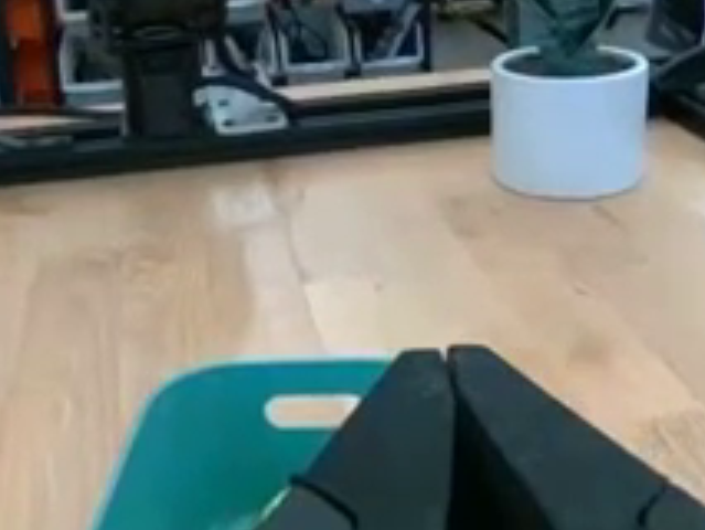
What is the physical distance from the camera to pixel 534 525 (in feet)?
0.238

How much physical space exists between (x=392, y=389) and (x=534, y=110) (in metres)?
0.561

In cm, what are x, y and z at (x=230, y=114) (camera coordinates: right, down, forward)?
(-8.9, -10.9, 76.7)

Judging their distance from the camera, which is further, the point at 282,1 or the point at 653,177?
the point at 282,1

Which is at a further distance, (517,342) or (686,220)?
(686,220)

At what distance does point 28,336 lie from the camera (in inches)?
20.55

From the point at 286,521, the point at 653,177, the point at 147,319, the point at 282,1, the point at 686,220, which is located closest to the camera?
the point at 286,521

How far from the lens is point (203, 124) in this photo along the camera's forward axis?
0.752 metres

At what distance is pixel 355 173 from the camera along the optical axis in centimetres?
70.8

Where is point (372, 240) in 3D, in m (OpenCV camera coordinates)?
(0.011, -0.015, 0.608)

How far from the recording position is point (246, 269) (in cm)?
57.9

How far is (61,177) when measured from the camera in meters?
0.726

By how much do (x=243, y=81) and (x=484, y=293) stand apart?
31.3 cm

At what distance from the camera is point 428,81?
905mm

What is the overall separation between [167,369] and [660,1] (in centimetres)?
294.4

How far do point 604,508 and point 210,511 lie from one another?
309 millimetres

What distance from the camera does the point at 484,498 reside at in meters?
0.084

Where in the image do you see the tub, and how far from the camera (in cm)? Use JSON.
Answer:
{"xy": [233, 485], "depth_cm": 36.8}
